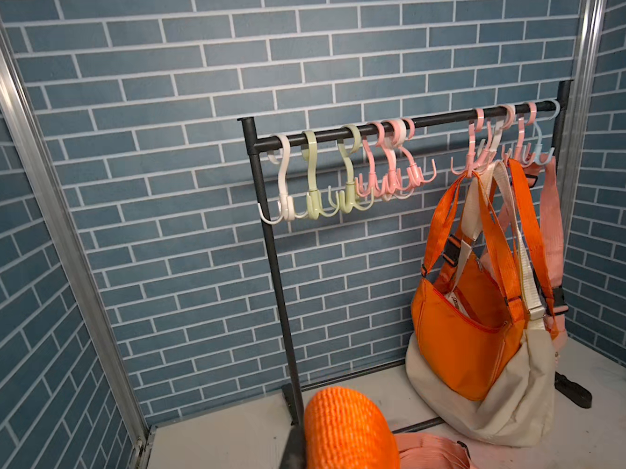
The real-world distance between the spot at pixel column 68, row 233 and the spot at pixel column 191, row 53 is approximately 39.5 cm.
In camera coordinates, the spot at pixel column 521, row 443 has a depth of 56.9 cm.
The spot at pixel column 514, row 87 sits 79.7 cm from the camera.
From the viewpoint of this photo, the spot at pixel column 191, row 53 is 59.8 cm away.
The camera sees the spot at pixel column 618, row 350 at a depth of 82.8 cm.
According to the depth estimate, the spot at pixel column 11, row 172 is 51.8 cm from the camera.
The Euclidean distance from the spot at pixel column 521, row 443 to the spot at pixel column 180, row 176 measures 81.5 cm.
